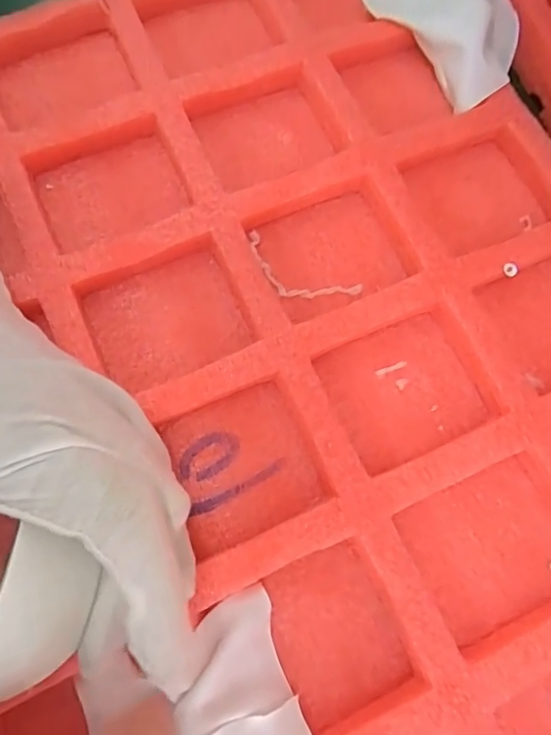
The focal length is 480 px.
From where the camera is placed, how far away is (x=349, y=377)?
21.3 cm

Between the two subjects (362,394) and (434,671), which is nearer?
(434,671)

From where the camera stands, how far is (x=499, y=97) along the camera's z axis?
0.799 ft

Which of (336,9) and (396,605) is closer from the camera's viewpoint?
(396,605)

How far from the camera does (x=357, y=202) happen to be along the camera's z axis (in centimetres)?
23.6

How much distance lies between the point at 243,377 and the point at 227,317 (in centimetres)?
3.5

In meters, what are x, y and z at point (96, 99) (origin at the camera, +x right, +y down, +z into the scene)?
(-0.087, -0.130, 0.225)

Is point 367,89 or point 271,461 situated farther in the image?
point 367,89

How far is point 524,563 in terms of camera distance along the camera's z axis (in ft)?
0.654

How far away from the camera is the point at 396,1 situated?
0.838ft

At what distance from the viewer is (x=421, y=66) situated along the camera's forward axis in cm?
26.1

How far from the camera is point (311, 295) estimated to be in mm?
219

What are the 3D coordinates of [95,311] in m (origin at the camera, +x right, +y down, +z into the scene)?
(-0.082, -0.026, 0.213)

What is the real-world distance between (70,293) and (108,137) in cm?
8.3

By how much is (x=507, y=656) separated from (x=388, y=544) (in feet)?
0.176

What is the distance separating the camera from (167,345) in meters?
0.211

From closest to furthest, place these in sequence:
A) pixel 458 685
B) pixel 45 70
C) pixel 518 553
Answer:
pixel 458 685, pixel 518 553, pixel 45 70

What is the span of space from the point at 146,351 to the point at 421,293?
0.401 feet

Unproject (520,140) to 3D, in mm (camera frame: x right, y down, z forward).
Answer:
(121, -113, 242)

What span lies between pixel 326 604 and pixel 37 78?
28.1 cm

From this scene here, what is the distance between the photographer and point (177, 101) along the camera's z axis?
0.744 feet

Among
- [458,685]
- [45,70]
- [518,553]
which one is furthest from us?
[45,70]

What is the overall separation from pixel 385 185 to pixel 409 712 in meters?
0.209
